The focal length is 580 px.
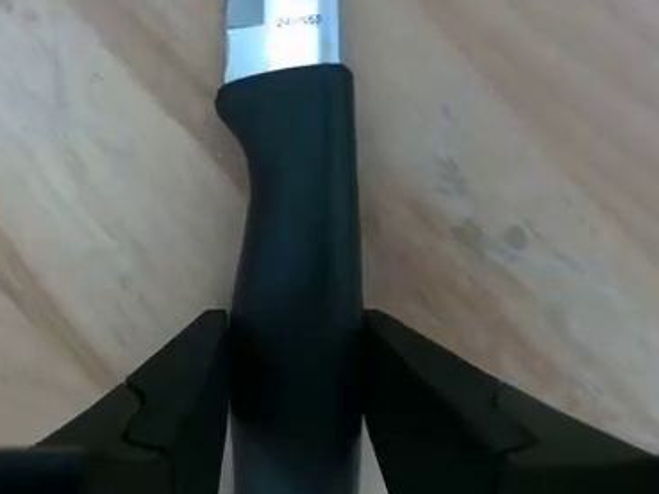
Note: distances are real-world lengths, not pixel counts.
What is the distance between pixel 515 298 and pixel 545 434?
3.4 cm

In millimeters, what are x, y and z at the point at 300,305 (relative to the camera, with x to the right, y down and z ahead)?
(-5, 9, 89)

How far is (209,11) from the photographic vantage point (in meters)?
0.087

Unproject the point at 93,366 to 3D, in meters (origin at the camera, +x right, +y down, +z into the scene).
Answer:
(-0.038, 0.019, 0.089)

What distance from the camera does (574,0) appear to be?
0.093 m

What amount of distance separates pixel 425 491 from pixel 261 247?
41 mm

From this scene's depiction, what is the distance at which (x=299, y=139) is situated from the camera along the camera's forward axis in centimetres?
8.8

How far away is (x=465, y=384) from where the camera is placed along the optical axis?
7.8cm

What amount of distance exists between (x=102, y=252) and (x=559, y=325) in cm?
7.3

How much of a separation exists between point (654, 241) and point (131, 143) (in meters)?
0.083

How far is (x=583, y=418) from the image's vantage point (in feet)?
0.329

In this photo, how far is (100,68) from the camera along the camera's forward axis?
84 millimetres

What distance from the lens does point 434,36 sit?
0.297 feet

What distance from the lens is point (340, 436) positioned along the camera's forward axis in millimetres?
94

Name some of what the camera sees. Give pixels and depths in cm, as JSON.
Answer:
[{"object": "knife", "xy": [290, 168], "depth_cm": 8.8}]
